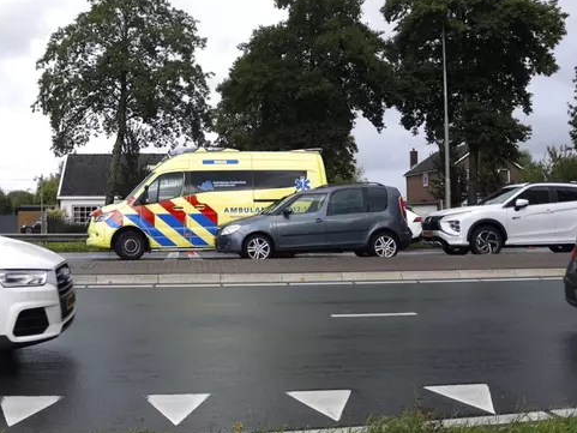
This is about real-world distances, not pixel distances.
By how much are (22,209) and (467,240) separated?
4852cm

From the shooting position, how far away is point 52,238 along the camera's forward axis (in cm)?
2643

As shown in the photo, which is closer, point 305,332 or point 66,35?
point 305,332

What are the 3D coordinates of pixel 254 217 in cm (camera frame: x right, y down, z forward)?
(-71, 2, 1510)

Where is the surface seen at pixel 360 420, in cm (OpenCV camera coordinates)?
(47, 135, 487)

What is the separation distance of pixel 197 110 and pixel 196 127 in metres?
1.05

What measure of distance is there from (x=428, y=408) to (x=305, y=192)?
1053cm

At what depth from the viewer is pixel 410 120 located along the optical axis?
38914mm

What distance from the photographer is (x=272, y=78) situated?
3615 cm

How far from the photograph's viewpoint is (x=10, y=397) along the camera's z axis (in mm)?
5297

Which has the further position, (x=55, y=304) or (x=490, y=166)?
(x=490, y=166)

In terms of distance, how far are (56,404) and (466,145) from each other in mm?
33354

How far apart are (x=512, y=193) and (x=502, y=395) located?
12373 millimetres

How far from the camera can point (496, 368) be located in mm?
6365

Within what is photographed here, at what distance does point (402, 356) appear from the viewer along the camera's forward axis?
6816mm

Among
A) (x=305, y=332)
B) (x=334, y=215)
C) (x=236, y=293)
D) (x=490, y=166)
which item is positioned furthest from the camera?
(x=490, y=166)

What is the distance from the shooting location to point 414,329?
8.16 metres

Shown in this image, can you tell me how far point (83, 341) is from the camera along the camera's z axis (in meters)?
7.38

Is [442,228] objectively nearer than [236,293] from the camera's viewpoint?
No

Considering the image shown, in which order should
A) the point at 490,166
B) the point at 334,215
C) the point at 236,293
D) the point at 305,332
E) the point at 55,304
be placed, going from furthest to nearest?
the point at 490,166 → the point at 334,215 → the point at 236,293 → the point at 305,332 → the point at 55,304

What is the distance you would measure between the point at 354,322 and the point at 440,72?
29944mm

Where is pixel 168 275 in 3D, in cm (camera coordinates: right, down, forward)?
(-206, 101, 1230)

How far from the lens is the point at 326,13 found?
125 ft
